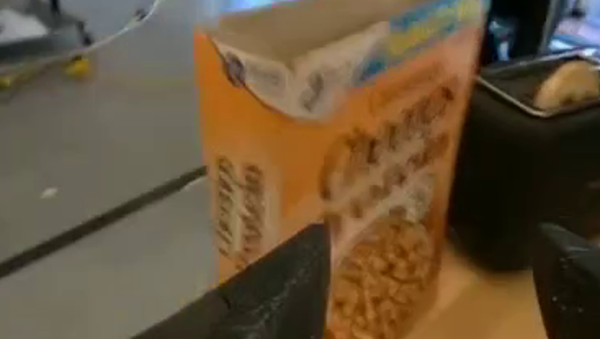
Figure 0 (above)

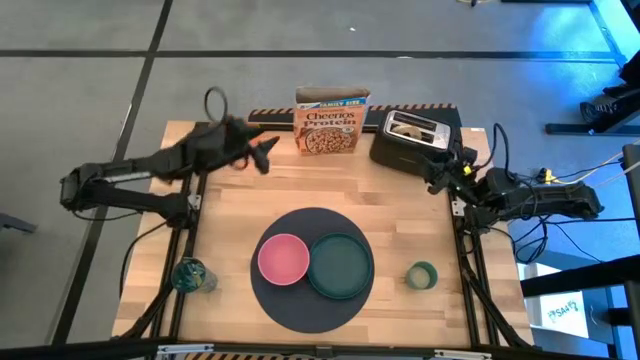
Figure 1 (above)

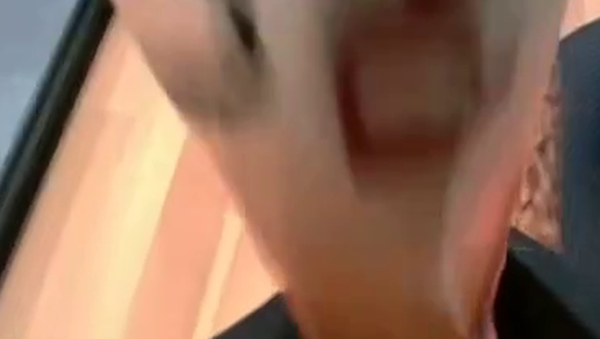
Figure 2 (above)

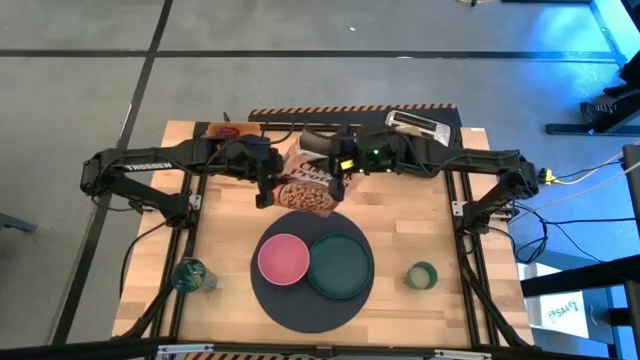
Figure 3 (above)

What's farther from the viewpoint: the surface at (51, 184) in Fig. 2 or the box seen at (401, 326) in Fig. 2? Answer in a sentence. Of the surface at (51, 184) in Fig. 2 and the box seen at (401, 326) in Fig. 2, the more distant from the viewpoint is the surface at (51, 184) in Fig. 2.
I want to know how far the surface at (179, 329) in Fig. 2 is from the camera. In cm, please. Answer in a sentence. The surface at (179, 329) in Fig. 2 sits 35.5 centimetres from the camera.
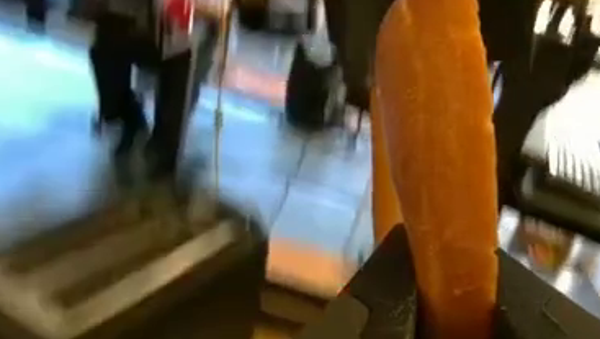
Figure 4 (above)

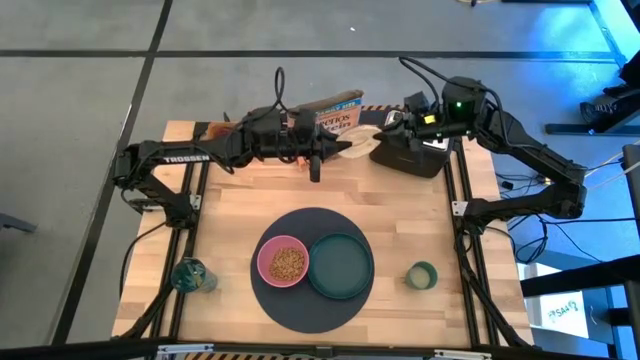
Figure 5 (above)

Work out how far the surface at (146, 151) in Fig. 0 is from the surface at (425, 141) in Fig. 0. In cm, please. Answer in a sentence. A string stretched from the surface at (146, 151) in Fig. 0 to the surface at (425, 141) in Fig. 0 would measure 205.6 centimetres.
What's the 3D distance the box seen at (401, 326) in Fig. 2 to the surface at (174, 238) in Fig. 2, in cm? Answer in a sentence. The distance of the box seen at (401, 326) in Fig. 2 from the surface at (174, 238) in Fig. 2 is about 33.1 centimetres.
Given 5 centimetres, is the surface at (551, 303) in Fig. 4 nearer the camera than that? No.
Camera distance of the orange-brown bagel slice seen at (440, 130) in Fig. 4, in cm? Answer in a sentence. The estimated depth of the orange-brown bagel slice seen at (440, 130) in Fig. 4 from the camera is 7.4 centimetres.
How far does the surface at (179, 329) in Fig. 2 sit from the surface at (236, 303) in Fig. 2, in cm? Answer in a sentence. From the surface at (236, 303) in Fig. 2 to the surface at (179, 329) in Fig. 2 it is 3.9 centimetres.
